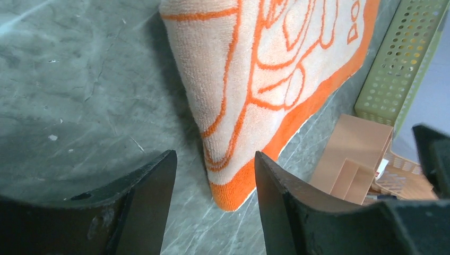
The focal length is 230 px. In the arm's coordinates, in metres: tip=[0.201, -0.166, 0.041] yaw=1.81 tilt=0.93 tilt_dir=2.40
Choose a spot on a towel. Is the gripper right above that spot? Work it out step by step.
Towel: at (267, 53)
Going straight down, the gripper lands at: (180, 138)
Offset right in the image: about 0.062 m
Offset up in the image: about 0.058 m
Image right, in the arm's axes = (cos(yaw), sin(yaw)) = (cos(1.81), sin(1.81)) = (-0.237, 0.972)
Image up, in the arm's axes = (-sin(yaw), cos(yaw)) = (-0.972, -0.237)
Move = offset right * image right + offset up * image up = 0.062 * (-0.237, 0.972) + 0.058 * (-0.972, -0.237) = (-0.071, 0.047) m
Goal = tip + move = (0.201, -0.166) + (-0.071, 0.047) = (0.130, -0.119) m
Length of the move = sqrt((-0.071)^2 + 0.047^2) = 0.085 m
Lined up (within 0.02 m)? 0.085 >= 0.02, so no
